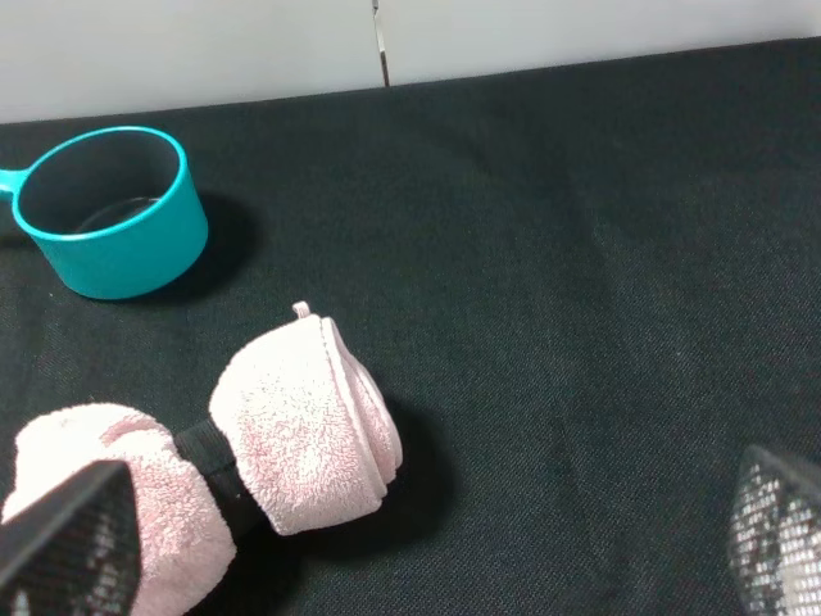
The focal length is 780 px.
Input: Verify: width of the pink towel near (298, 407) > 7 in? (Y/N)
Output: N.
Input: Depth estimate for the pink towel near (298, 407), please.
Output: 36.4 cm.
